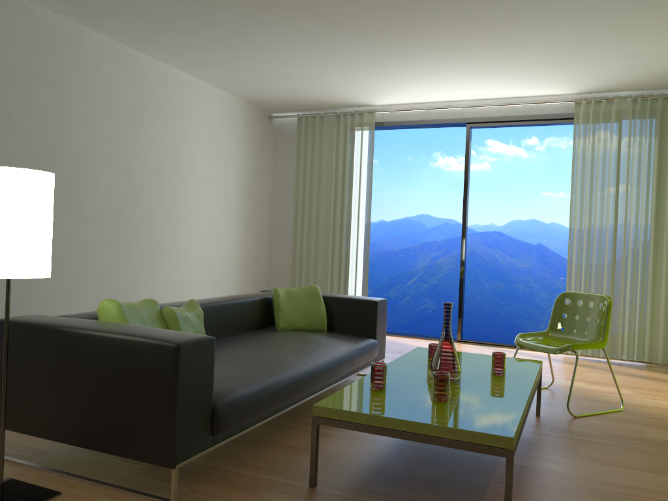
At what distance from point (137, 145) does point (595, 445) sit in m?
4.20

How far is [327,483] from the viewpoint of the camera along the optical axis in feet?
8.08

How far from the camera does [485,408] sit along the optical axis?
8.11ft

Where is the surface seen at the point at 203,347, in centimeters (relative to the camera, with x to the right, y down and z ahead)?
(-52, 39, 232)

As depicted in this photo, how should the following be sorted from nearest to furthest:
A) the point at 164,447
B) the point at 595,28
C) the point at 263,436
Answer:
the point at 164,447
the point at 263,436
the point at 595,28

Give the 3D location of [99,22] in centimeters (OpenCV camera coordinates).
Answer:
(-179, -174, 440)

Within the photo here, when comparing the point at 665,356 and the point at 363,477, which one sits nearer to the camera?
the point at 363,477

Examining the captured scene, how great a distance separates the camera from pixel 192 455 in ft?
7.51

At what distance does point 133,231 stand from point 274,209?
8.07 feet

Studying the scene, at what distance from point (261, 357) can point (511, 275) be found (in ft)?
32.1

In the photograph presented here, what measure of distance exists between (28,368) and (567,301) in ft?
16.4

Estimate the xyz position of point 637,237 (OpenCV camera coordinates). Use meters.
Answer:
(2.94, -0.13, 5.61)

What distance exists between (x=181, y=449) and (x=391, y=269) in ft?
34.6

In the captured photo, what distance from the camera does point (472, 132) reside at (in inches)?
487

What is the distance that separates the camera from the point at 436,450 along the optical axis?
9.62ft

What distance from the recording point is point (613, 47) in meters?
4.46

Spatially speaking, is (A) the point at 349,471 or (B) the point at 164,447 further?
(A) the point at 349,471

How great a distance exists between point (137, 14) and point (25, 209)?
8.75 ft

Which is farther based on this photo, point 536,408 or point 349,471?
point 536,408

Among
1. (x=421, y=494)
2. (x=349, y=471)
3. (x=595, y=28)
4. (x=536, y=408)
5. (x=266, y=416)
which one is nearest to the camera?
(x=421, y=494)

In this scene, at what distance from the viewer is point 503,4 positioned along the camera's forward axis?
3772mm

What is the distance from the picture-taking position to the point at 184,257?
576 centimetres

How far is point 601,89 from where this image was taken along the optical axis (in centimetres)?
558
